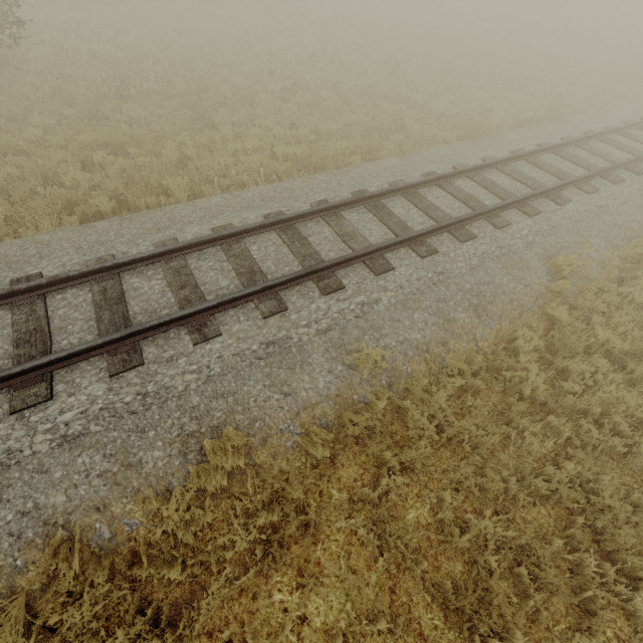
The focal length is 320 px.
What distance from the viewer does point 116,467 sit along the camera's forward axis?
146 inches

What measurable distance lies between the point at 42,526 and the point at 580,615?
19.3ft

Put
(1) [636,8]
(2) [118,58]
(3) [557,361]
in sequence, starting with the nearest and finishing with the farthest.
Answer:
(3) [557,361] → (2) [118,58] → (1) [636,8]

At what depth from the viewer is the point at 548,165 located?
8.88 metres

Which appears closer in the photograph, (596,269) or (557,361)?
(557,361)

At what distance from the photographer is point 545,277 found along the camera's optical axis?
6.34 meters

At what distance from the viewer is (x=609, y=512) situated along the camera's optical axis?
13.0 ft

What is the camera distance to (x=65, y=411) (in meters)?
3.93

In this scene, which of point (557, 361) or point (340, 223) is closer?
point (557, 361)

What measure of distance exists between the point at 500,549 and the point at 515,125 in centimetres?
1396

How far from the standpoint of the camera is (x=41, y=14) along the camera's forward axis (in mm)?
16375

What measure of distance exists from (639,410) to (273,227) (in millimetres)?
6548

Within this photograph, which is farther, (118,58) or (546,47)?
(546,47)

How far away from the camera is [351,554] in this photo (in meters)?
3.79

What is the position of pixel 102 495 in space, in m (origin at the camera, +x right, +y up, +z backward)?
(-2.41, -1.92, -3.54)

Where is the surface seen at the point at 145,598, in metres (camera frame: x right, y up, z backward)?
(-1.88, -2.95, -3.43)

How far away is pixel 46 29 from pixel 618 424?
2388cm

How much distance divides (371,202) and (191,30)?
1820 centimetres

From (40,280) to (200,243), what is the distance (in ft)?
7.87

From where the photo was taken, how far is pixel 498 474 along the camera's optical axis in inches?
166

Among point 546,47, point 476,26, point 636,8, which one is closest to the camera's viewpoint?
point 546,47

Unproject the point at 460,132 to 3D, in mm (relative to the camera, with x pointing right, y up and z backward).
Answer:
(4778, 6503, -11039)

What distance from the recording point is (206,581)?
11.7 feet
